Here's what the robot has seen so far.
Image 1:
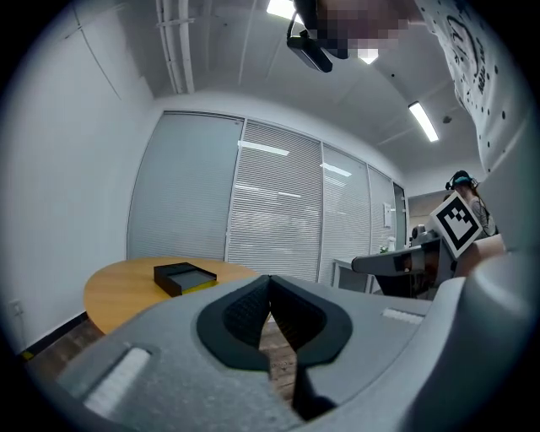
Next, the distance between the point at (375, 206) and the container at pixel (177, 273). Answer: Close to 2.95 meters.
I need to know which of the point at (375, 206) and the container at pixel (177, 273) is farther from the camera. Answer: That's the point at (375, 206).
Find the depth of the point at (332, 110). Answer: The depth is 1.94 meters.
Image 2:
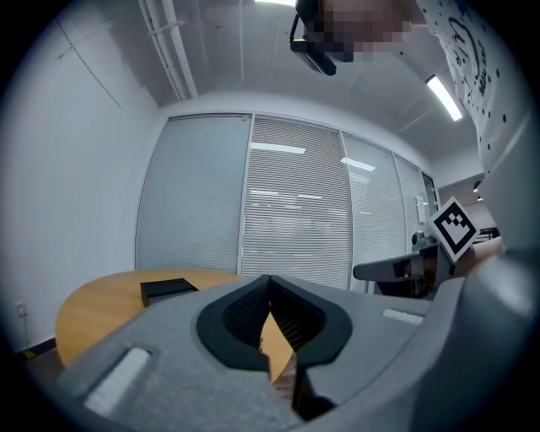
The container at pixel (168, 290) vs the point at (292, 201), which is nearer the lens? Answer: The container at pixel (168, 290) sits closer.
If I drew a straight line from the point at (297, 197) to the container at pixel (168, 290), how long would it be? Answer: I get 1.14 meters.
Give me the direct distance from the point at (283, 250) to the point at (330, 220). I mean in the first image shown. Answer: Estimated: 0.78 meters.
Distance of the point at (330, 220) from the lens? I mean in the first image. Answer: Maybe 1.64 meters.
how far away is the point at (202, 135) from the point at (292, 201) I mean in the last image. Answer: About 1.19 meters.
